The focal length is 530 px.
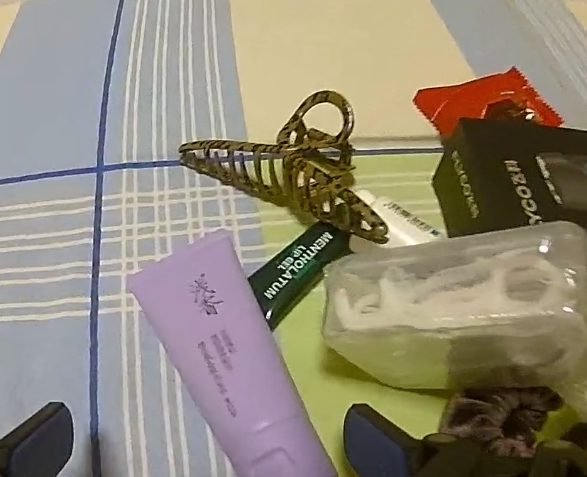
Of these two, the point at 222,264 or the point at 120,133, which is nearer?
the point at 222,264

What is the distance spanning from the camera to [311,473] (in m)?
0.145

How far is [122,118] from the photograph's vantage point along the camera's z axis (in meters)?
0.256

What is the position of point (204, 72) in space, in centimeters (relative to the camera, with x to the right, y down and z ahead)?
(-4.7, -9.3, 28.0)

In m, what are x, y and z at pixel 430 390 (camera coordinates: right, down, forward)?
(0.054, 0.057, 0.194)

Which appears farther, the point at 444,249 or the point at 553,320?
the point at 444,249

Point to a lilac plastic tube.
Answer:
(231, 371)

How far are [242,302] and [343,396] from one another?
0.051 m

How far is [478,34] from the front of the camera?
33.3cm

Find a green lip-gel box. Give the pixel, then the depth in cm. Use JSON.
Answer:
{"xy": [294, 272], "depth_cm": 20.7}

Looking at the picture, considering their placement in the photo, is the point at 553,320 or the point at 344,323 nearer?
the point at 553,320

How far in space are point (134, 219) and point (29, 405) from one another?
9.2 cm

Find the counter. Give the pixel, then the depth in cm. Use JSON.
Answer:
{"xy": [50, 130], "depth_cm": 24.8}

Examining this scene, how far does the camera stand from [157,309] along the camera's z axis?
0.650ft

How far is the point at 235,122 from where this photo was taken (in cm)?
26.2

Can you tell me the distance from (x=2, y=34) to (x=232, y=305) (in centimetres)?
25.0

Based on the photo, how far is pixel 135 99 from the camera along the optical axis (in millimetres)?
264

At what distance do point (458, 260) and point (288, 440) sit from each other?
73 millimetres

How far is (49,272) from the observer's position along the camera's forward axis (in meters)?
0.205

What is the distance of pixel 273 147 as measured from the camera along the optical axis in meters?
0.223
